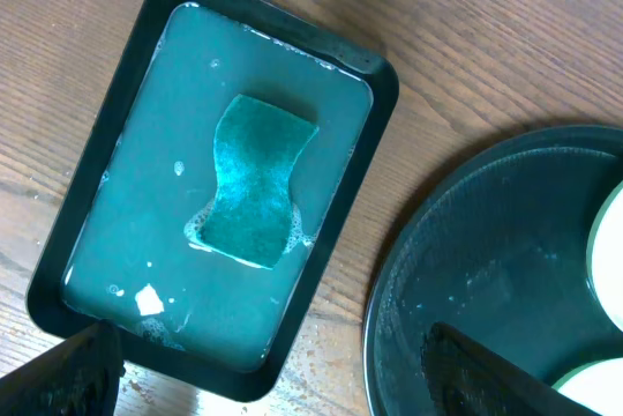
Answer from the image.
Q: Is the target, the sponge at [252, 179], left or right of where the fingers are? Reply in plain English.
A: To center on the sponge at [252, 179], the arm must translate left.
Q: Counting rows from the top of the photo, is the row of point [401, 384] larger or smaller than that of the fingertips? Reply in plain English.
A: The row number is larger for point [401, 384].
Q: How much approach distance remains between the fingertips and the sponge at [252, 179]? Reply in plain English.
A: Looking down the gripper's axis, the fingertips are behind the sponge at [252, 179] by 18.4 cm.
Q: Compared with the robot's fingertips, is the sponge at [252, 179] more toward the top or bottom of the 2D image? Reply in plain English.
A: The sponge at [252, 179] is nearer the top of the 2D image than the robot's fingertips.
